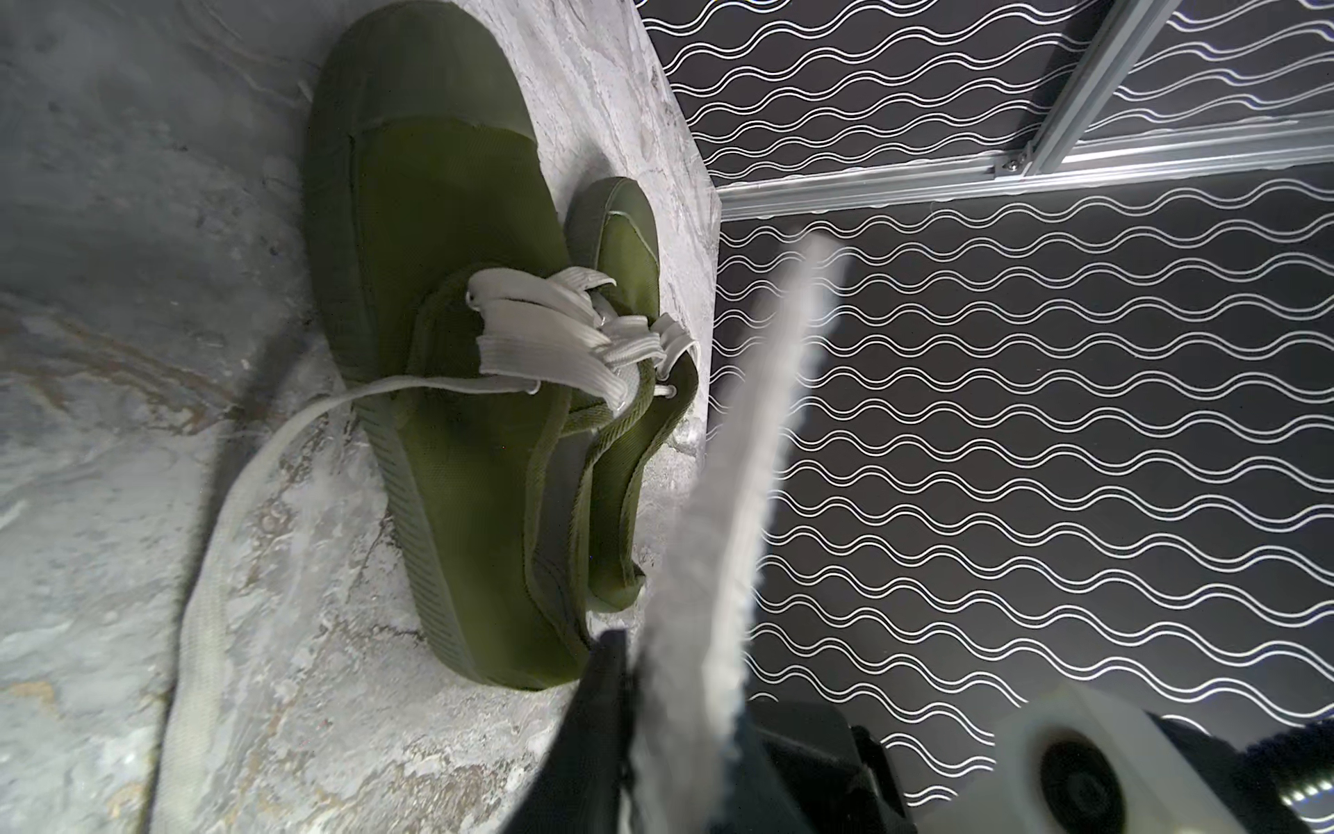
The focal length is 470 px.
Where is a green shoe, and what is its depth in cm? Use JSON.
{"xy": [428, 198], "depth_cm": 16.1}
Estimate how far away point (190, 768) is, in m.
0.13
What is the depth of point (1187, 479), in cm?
50.7
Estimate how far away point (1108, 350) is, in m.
0.55
